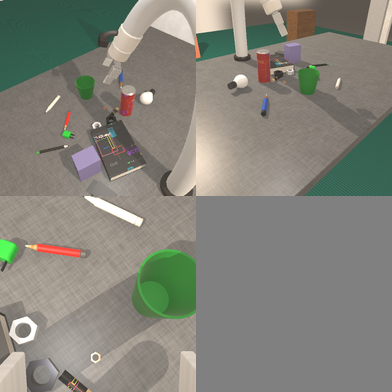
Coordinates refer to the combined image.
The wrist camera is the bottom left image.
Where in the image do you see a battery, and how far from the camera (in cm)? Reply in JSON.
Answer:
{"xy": [72, 383], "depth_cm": 28.5}

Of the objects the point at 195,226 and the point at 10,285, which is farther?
the point at 195,226

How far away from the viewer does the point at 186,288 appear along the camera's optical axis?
0.963ft

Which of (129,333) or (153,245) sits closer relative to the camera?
(129,333)

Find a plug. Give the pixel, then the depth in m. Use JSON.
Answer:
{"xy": [5, 253], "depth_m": 0.311}

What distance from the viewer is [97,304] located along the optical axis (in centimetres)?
32.7

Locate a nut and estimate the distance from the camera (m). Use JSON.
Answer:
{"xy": [91, 357], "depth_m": 0.302}

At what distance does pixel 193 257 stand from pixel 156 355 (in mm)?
169

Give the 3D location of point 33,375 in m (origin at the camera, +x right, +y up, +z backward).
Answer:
(-0.085, -0.108, -0.297)

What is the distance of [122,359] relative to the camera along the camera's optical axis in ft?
1.02

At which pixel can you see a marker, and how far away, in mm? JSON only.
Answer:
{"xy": [58, 250], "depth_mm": 331}

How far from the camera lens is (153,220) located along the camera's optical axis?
0.37 m

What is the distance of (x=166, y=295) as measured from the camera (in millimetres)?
335

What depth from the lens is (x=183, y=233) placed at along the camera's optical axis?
369 mm

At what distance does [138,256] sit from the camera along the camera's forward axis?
352 millimetres

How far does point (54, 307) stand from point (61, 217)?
5.73 inches

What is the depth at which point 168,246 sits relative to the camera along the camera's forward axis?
360mm

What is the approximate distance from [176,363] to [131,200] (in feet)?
0.88

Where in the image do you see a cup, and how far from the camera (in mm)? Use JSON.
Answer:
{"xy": [169, 285], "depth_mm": 326}

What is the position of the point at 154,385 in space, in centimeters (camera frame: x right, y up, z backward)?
(7.8, -12.6, -30.6)

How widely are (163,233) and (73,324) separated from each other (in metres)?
0.21
